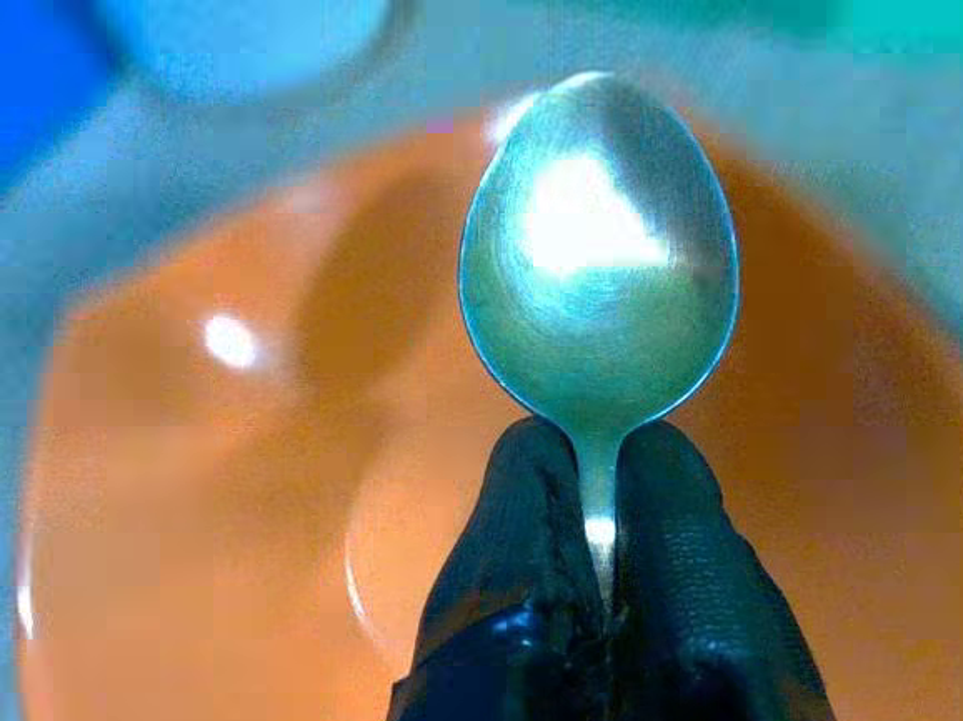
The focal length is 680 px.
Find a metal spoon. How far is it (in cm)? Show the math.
Pixel: (597, 248)
Edge pixels: (458, 279), (700, 383)
Span in pixels = √((700 − 458)² + (383 − 279)²) = 263 px
Actual span ≈ 4.7 cm
Distance = focal length × actual span ÷ span in pixels = 680 × 4.7 ÷ 263 = 12.2 cm
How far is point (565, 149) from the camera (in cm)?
11.8
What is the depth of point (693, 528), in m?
0.070
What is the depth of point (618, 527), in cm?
8.1
